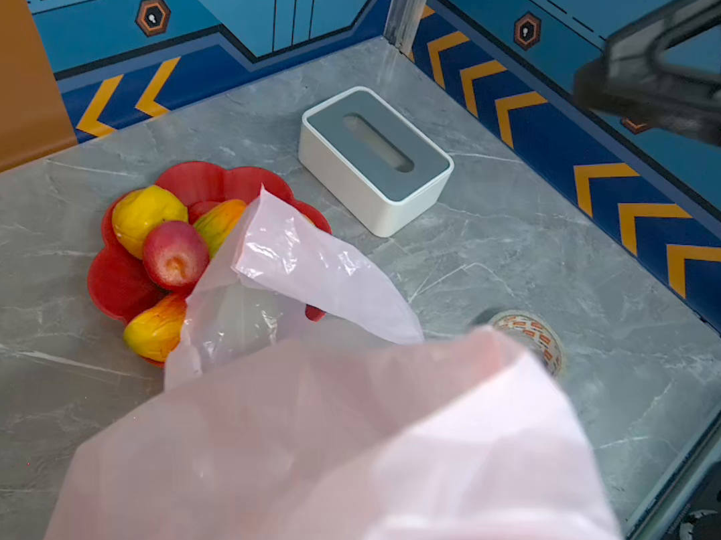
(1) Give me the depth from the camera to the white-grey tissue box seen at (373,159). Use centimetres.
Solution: The depth is 58.1 cm.
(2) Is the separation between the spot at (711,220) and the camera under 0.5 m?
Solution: nope
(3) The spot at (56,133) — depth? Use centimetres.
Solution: The spot at (56,133) sits about 56.2 cm away.
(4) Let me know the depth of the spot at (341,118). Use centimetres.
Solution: It's roughly 61.0 cm from the lens.
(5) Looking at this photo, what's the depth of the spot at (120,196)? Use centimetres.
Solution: Somewhere near 53.6 cm.
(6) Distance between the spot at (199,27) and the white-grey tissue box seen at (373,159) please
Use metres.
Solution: approx 0.297 m
